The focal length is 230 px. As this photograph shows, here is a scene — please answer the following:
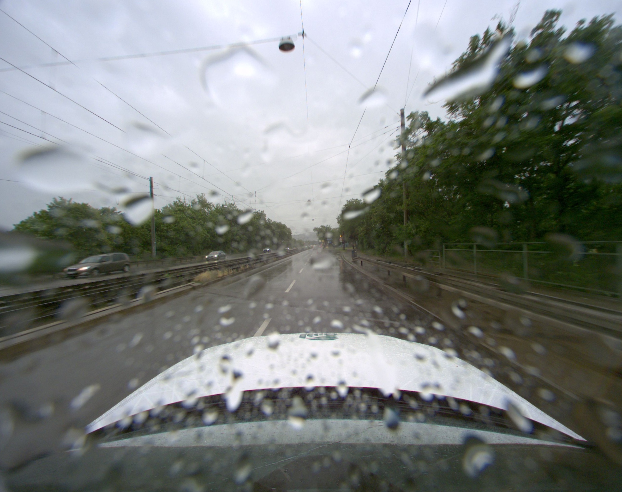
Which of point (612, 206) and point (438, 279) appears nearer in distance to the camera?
point (438, 279)

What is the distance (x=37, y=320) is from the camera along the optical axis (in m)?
4.70

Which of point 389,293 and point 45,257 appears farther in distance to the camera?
point 45,257

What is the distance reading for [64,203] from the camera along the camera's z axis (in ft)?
84.0

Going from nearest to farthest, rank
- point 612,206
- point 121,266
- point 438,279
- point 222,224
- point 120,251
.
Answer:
point 438,279 → point 612,206 → point 121,266 → point 120,251 → point 222,224

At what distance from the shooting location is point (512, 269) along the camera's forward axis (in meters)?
9.85

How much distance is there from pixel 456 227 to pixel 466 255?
1669 mm

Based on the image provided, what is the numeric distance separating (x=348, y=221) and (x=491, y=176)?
5228 centimetres

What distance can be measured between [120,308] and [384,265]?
9410 millimetres

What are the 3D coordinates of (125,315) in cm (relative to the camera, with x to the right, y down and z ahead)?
(-453, 167, 557)

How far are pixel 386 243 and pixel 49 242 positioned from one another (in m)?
33.7

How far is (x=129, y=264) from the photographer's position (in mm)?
19502

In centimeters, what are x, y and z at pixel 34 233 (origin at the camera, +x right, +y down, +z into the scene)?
(-3050, -122, 2526)

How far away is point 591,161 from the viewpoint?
866cm

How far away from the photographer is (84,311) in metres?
5.50

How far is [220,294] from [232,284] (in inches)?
82.2

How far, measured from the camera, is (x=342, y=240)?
226ft

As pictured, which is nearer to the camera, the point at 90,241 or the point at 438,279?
the point at 438,279

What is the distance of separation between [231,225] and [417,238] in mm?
62541

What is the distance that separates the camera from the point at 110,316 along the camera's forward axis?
519 cm

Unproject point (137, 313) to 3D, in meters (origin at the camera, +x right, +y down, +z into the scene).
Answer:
(-4.39, 1.69, 5.76)

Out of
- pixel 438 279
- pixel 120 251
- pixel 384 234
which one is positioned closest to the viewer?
pixel 438 279

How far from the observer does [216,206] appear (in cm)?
7902
